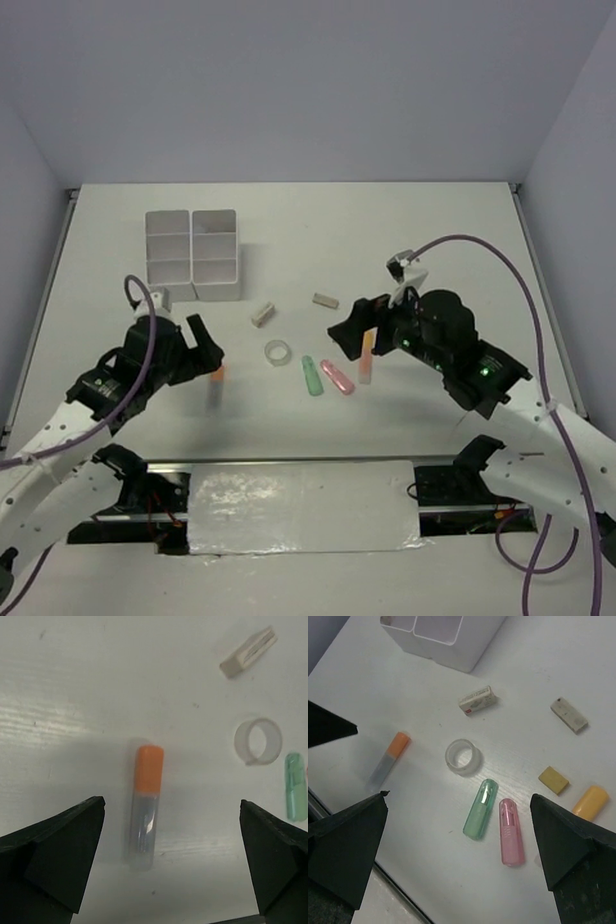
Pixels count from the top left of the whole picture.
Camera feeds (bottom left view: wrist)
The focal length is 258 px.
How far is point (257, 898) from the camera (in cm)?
11.2
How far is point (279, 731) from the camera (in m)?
0.302
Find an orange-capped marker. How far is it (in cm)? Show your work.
Pixel: (147, 813)
Edges: (139, 869), (150, 744)
Span in pixels = √((150 − 139)² + (869 − 744)²) = 125 px
Real span ≈ 12.2 cm
Distance from the camera = focal length × real span / span in pixels = 258 × 12.2 / 125 = 25.2 cm
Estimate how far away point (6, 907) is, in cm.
6.9
